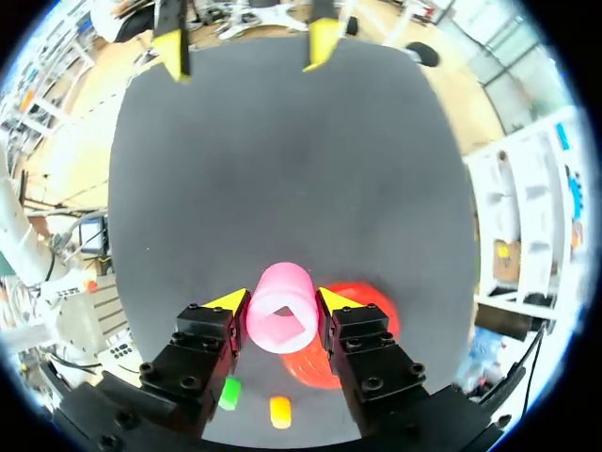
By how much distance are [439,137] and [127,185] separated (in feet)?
1.785

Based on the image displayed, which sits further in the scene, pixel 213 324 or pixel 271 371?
pixel 271 371

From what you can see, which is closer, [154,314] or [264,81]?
[154,314]

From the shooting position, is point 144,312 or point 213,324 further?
point 144,312

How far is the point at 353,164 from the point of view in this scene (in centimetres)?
25.3

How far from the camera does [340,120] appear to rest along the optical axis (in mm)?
256

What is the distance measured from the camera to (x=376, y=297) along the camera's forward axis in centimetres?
22.4

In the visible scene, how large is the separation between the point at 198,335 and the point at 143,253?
0.240 meters

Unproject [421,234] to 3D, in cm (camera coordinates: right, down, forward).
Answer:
(20.0, 2.2, 25.4)

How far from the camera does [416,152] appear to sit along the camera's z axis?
0.857ft

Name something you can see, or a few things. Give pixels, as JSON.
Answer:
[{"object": "pink cylinder", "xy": [281, 318]}]

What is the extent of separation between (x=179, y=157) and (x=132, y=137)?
12.4cm

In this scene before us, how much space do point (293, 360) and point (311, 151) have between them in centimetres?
27.6

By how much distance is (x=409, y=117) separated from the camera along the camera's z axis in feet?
0.869

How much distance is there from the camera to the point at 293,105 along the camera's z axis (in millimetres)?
254

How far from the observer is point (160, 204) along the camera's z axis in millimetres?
236

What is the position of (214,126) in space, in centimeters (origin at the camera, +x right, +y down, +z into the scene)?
(-10.6, -13.2, 24.7)

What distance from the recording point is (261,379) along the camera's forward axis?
0.226 meters
